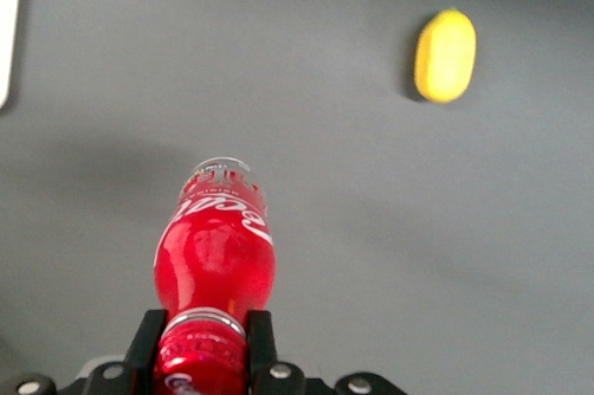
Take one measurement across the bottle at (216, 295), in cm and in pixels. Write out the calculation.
Actual size: about 4.0 cm
Opposite edges: (158, 295), (267, 296)
Size in the image = sqrt((267 - 158)^2 + (296 - 295)^2) = 109 px
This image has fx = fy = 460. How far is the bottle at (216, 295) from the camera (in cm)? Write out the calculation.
Depth = focal length * actual size / size in the image = 460 * 4.0 / 109 = 16.9 cm
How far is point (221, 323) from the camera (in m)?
0.13
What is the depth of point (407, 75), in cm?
46.9
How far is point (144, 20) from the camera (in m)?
0.46
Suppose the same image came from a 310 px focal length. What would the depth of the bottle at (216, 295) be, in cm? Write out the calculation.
Depth = focal length * actual size / size in the image = 310 * 4.0 / 109 = 11.4 cm
